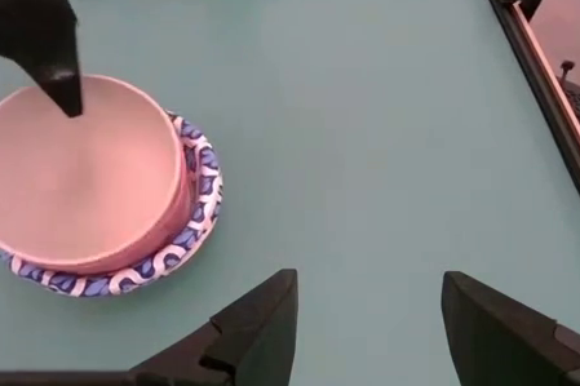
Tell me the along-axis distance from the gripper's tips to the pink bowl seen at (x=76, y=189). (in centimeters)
Around 25.2 centimeters forward.
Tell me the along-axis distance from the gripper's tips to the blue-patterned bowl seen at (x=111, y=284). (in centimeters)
Around 18.7 centimeters forward.
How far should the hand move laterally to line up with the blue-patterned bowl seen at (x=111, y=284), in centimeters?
Should be 18.1 centimeters left.
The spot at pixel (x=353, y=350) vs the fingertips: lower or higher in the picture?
The spot at pixel (x=353, y=350) is lower in the picture.
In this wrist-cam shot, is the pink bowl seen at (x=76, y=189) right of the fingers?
Nope.
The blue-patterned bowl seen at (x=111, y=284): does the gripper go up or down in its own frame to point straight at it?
The gripper should go down.
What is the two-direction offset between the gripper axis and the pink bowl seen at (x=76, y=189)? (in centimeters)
Move 23.4 centimeters left and 4.7 centimeters down.
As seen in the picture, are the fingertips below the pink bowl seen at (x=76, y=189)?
Yep.
